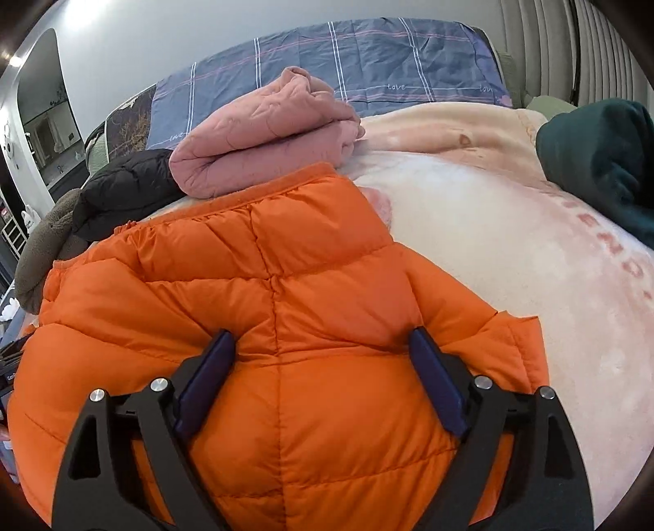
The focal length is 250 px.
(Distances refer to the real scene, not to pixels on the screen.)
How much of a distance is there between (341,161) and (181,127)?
0.928 m

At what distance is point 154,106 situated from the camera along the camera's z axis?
75.6 cm

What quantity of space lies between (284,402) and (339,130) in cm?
24.1

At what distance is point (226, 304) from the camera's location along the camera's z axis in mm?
110

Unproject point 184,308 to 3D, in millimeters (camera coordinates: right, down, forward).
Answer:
(-71, 20, 110)

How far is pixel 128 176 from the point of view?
0.898ft

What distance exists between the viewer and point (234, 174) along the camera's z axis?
249mm

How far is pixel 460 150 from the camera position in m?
0.380

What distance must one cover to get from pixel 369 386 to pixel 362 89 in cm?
90.3

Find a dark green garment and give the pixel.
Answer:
[601,163]

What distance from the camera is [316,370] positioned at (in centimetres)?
9.7

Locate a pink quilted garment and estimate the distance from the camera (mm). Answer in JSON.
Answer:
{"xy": [261, 139], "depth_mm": 235}

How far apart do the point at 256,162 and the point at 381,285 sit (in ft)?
0.671

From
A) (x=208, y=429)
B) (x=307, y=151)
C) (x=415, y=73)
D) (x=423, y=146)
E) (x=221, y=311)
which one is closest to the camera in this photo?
(x=208, y=429)

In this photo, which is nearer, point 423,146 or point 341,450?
point 341,450

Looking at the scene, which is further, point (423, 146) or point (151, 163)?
point (423, 146)

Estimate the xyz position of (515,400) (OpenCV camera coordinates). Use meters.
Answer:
(0.063, 0.044, 0.057)

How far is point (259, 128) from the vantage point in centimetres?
22.4

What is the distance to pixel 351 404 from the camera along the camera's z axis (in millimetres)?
81
